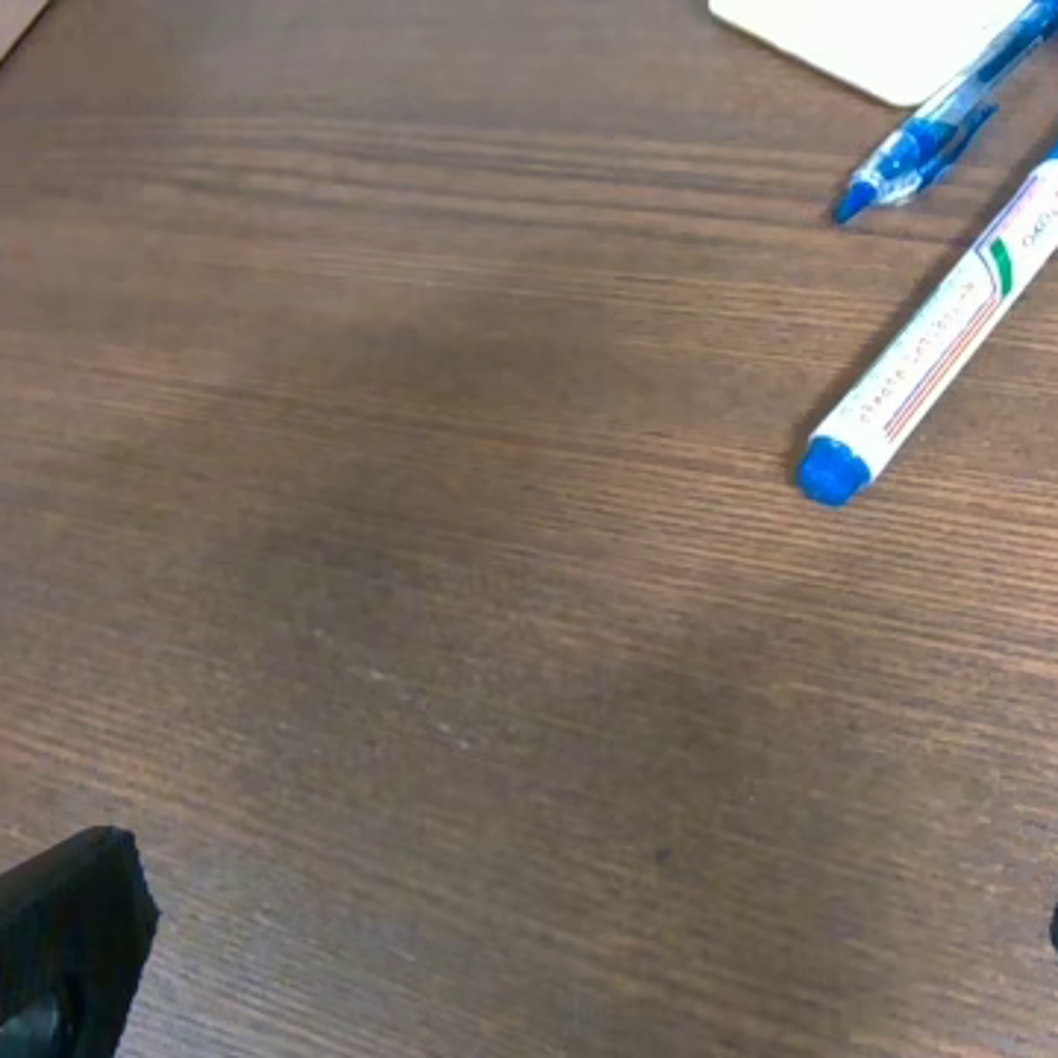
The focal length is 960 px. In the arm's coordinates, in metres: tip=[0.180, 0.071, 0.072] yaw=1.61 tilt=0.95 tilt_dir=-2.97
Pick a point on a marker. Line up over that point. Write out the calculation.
Marker: pixel (859, 439)
Where the gripper would land: (697, 957)
Offset right in the picture: about 0.039 m
Offset up in the picture: about 0.095 m
Picture right, in the arm's axes = (cos(yaw), sin(yaw)) = (cos(1.61), sin(1.61)) = (-0.039, 0.999)
Picture up, in the arm's axes = (-sin(yaw), cos(yaw)) = (-0.999, -0.039)
Move = offset right * picture right + offset up * picture up = 0.039 * (-0.039, 0.999) + 0.095 * (-0.999, -0.039) = (-0.096, 0.035) m
Goal = tip + move = (0.180, 0.071) + (-0.096, 0.035) = (0.084, 0.106) m
Distance to move = sqrt((-0.096)^2 + 0.035^2) = 0.102 m
Lined up already (within 0.02 m)? 0.102 >= 0.02, so no
